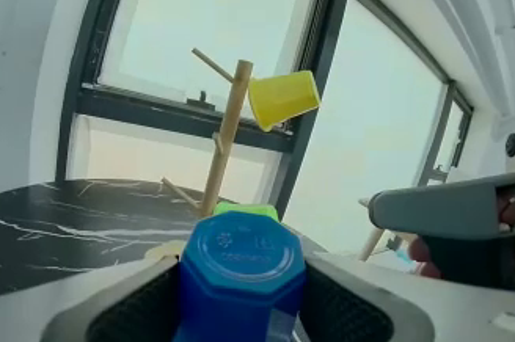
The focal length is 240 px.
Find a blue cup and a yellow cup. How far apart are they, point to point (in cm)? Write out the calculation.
Blue cup: at (242, 262), depth: about 9.4 cm
Yellow cup: at (280, 98), depth: about 28.0 cm
Offset across the image: about 11.3 cm
Depth offset = 28.0 - 9.4 = 18.6 cm
Straight-line distance = sqrt(offset across the image^2 + depth offset^2) = sqrt(11.3^2 + 18.6^2) = 21.8 cm
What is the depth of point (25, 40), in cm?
35.8
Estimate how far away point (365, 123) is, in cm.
135.0
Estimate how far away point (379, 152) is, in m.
1.505
